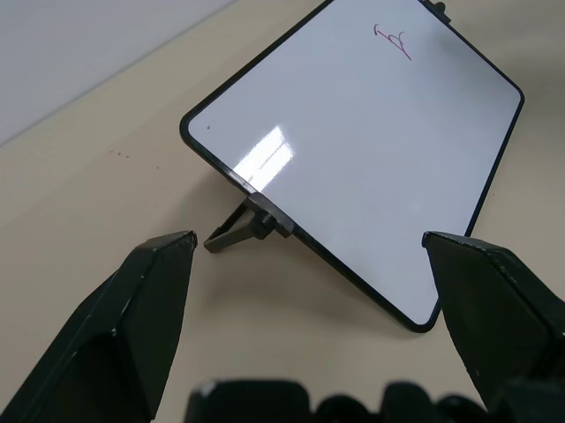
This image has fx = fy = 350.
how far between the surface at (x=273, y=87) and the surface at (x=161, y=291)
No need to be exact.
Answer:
189 millimeters.
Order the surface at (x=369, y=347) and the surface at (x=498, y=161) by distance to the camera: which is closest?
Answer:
The surface at (x=369, y=347).
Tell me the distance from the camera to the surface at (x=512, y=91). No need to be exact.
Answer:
326 millimeters.
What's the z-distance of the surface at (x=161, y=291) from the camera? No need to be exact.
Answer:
73 millimeters.
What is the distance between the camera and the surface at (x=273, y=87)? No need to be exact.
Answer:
232 millimeters.
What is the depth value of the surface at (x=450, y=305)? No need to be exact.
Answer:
88 millimeters.
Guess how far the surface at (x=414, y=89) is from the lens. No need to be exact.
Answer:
282 millimeters.
